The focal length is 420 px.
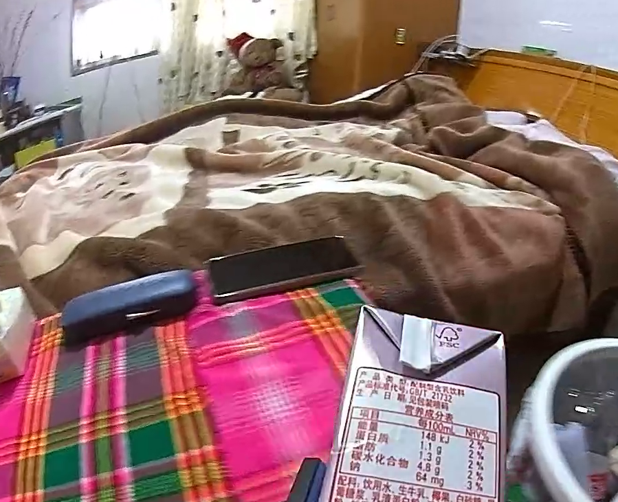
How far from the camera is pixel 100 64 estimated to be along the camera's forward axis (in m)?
2.174

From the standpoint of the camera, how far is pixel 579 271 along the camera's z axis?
27.54 inches

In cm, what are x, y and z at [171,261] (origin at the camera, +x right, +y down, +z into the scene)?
(-18.3, 0.7, 54.7)

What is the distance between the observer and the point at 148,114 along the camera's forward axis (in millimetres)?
2370

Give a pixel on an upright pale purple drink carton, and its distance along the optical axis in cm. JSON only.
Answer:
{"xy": [420, 454], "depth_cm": 7.3}

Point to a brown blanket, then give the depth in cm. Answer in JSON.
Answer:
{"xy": [399, 207], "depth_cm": 71.2}

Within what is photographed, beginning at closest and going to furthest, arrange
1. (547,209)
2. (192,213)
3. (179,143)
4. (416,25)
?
1. (192,213)
2. (547,209)
3. (179,143)
4. (416,25)

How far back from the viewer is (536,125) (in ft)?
4.182

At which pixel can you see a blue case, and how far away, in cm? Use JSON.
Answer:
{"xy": [128, 307], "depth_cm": 36.8}

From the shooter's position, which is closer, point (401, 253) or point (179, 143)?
point (401, 253)

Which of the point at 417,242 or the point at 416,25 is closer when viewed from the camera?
the point at 417,242

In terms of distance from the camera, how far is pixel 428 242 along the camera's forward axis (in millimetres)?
684

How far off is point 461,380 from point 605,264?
0.834 metres

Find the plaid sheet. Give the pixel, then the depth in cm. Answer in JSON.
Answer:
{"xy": [56, 461], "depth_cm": 24.0}

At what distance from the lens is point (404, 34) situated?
1.866m

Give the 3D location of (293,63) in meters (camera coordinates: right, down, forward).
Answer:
(-0.139, -1.165, 2.438)

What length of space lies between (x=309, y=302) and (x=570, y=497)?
0.270m

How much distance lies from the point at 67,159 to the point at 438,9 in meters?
1.777

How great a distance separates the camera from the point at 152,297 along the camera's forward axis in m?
0.376

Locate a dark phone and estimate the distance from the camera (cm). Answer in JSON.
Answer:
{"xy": [282, 272], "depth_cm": 42.6}

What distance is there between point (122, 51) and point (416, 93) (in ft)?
5.858

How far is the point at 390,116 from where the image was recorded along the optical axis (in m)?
1.549
